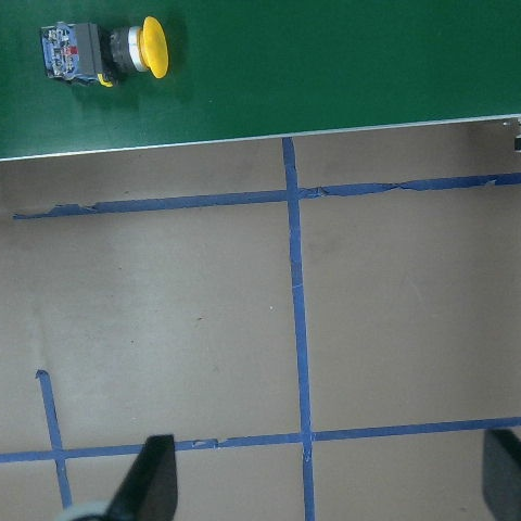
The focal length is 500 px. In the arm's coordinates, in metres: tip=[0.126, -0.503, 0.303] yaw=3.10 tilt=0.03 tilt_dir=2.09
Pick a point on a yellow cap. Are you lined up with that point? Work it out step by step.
Yellow cap: pixel (152, 38)
Going straight down, the gripper lands at: (296, 276)
Offset right in the image ≈ -0.097 m
Offset up in the image ≈ 0.183 m
Image right, in the arm's axes = (cos(yaw), sin(yaw)) = (cos(3.10), sin(3.10)) = (-0.999, 0.042)
Image up, in the arm's axes = (-sin(yaw), cos(yaw)) = (-0.042, -0.999)
Move = offset right · image right + offset up · image up = -0.097 · (-0.999, 0.042) + 0.183 · (-0.042, -0.999) = (0.089, -0.187) m
Target = tip + move = (0.126, -0.503) + (0.089, -0.187) = (0.215, -0.690) m
Distance to move = √(0.089² + (-0.187)²) = 0.207 m
Lined up (within 0.02 m)? 0.207 ≥ 0.02, so no
